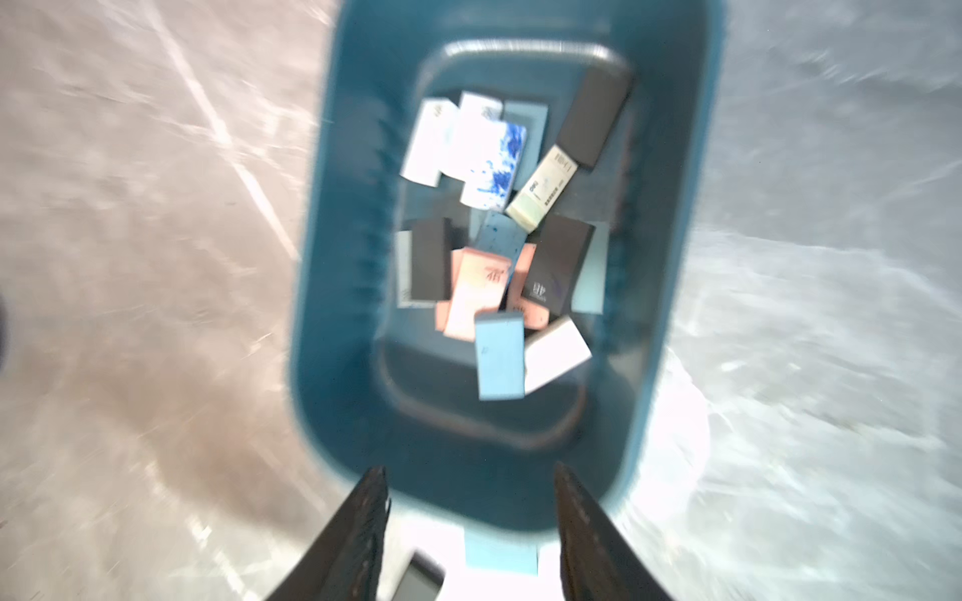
Question: More than 1.1 cm wide: is that true of the blue eraser near (499,328)? Return a boolean.
Answer: True

Question: Which object has the greater depth, the blue eraser near (499,328) or the black eraser near (429,230)?
Answer: The black eraser

Question: Please tell me the depth of the dark eraser near (603,92) as seen from the camera. (Unit: centimeters) Roughly is fine.
Answer: Around 18 cm

Question: How long do you think the blue eraser near (499,328) is (centimeters)? Roughly is fine.
Answer: Around 5 cm

Question: Teleop here, how wide is the dark eraser near (603,92) so I can set the jaws (centimeters)? Roughly is fine.
Answer: Around 2 cm

